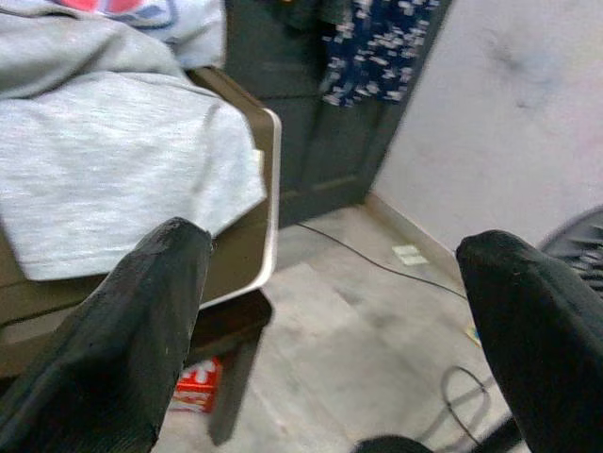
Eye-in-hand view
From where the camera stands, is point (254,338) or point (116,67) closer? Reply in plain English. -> It looks like point (116,67) is nearer.
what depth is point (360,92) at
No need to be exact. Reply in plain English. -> 971 millimeters, roughly.
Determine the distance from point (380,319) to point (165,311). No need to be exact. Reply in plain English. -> roughly 1098 millimeters
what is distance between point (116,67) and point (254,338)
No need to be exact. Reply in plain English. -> I get 404 millimeters.
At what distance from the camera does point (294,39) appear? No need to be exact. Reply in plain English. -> Approximately 881 millimeters.
